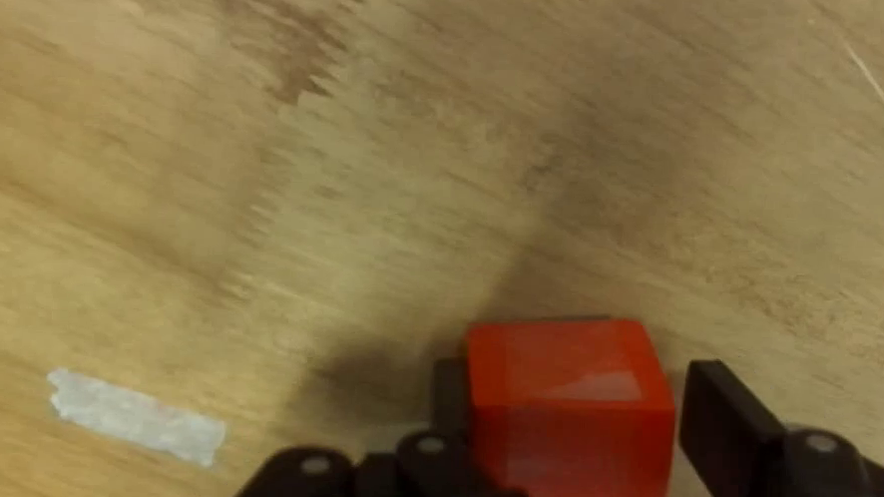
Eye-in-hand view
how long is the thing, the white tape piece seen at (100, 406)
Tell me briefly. Judging from the image, the white tape piece seen at (100, 406) is about 0.04 meters long.
